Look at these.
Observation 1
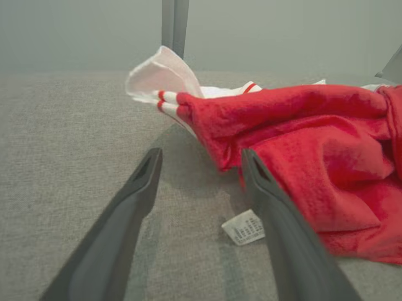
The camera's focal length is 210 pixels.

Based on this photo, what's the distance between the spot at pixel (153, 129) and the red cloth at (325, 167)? 14.8 centimeters
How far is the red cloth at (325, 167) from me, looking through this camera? 11.9 centimeters
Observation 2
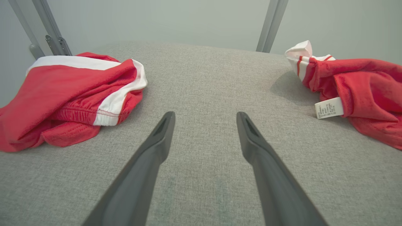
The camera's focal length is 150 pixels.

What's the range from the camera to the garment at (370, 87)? 18.1 centimeters
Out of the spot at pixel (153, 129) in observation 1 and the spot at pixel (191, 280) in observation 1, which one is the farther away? The spot at pixel (153, 129) in observation 1
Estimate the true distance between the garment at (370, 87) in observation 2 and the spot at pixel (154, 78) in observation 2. 30.5 centimeters
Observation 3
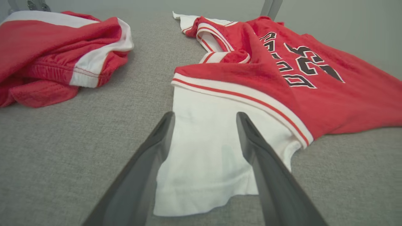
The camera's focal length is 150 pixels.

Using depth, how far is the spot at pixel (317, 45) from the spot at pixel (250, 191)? 30.3 centimeters
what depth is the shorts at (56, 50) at 14.2 centimeters
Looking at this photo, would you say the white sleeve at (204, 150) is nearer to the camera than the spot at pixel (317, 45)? Yes
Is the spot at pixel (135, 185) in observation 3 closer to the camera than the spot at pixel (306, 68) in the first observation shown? Yes
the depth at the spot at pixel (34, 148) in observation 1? 16.4 centimeters
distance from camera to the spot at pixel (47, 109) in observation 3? 14.5 centimeters
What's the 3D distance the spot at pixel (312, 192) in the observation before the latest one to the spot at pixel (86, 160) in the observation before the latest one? 23.1 centimeters
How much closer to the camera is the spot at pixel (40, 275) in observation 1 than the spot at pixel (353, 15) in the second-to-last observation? 47.7 centimeters
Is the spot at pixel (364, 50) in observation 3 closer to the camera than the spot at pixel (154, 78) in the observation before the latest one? No
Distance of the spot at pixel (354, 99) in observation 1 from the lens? 14.4 centimeters
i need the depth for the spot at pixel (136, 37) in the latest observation 25.2 centimeters
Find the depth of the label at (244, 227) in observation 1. 13.5 centimeters
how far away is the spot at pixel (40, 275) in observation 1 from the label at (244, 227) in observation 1 12.1 centimeters
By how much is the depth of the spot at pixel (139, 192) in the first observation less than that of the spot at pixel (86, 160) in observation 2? 7.6 centimeters
